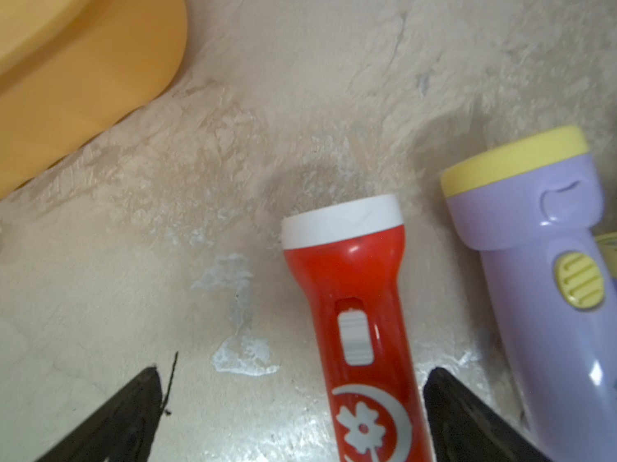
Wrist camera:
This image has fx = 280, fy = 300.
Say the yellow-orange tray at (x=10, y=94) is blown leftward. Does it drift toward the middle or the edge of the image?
the edge
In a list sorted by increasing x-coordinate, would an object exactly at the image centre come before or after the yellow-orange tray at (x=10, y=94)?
after
